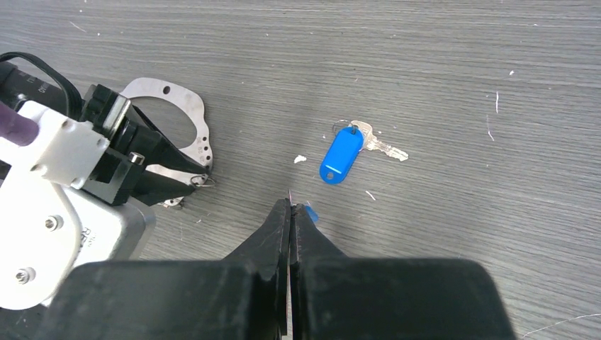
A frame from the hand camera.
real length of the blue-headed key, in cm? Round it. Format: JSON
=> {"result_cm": 5}
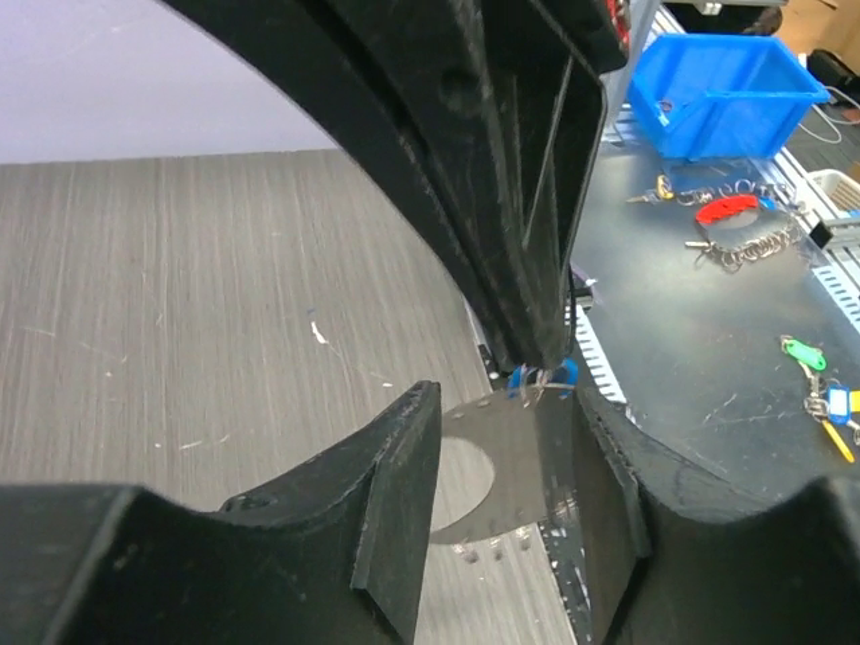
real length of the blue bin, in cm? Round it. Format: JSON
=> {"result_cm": 28}
